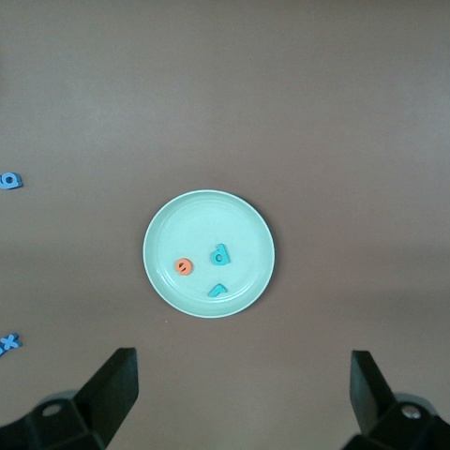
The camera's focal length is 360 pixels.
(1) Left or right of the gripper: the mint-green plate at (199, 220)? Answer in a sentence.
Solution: In this image, the mint-green plate sits on the gripper's left.
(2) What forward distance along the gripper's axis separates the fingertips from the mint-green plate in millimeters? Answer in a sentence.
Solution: Along the gripper's pointing direction, the mint-green plate lies ahead of the fingertips by 401 mm.
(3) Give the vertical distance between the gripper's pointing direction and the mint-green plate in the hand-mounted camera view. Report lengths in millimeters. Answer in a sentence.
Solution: The TCP, moving up or down in the tool frame to center on the mint-green plate, needs to go 22 mm up.
